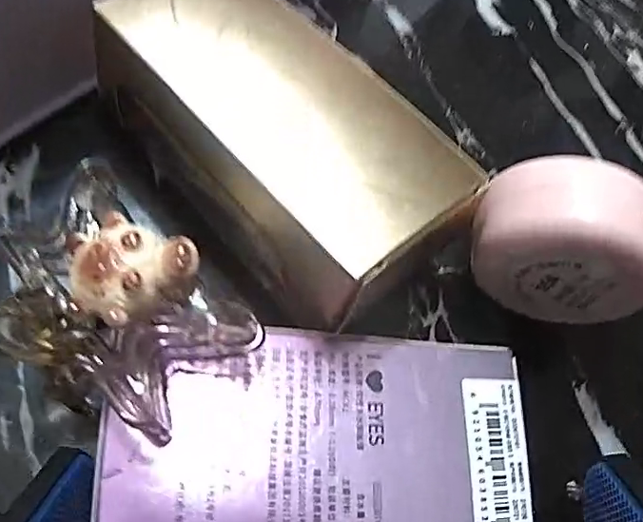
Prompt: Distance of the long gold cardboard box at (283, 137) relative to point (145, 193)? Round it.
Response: 5 cm.

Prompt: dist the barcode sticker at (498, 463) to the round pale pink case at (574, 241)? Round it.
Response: 5 cm.

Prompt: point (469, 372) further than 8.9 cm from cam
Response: Yes.

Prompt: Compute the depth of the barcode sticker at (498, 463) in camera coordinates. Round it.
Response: 12 cm.

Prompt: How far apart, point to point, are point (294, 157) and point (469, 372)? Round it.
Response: 6 cm.

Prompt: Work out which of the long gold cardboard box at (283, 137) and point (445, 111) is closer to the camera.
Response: The long gold cardboard box at (283, 137).

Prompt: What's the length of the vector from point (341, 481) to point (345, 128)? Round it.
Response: 7 cm.

